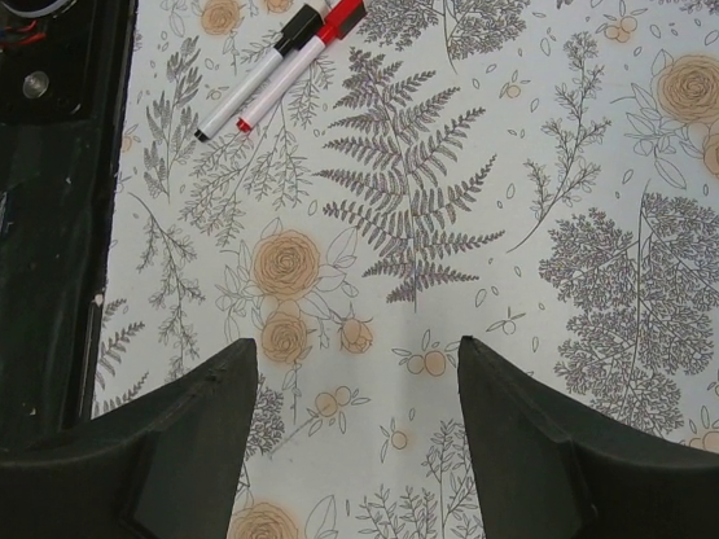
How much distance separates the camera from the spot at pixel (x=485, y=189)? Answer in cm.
The spot at pixel (x=485, y=189) appears at a camera distance of 27.4 cm.
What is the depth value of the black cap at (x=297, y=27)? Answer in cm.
The camera is separated from the black cap at (x=297, y=27) by 30.5 cm.
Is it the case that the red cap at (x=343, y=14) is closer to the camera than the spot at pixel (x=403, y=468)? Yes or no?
No
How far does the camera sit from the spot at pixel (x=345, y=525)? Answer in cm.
The z-distance from the camera to the spot at pixel (x=345, y=525) is 25.0 cm.
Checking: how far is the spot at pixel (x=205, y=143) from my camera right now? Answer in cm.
From the lens, the spot at pixel (x=205, y=143) is about 31.3 cm away.
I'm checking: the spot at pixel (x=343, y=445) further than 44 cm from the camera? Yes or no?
No
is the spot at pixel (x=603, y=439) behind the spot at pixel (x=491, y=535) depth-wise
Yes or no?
No
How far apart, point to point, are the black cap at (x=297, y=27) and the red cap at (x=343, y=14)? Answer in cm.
The red cap at (x=343, y=14) lies at a distance from the black cap at (x=297, y=27) of about 2.9 cm.
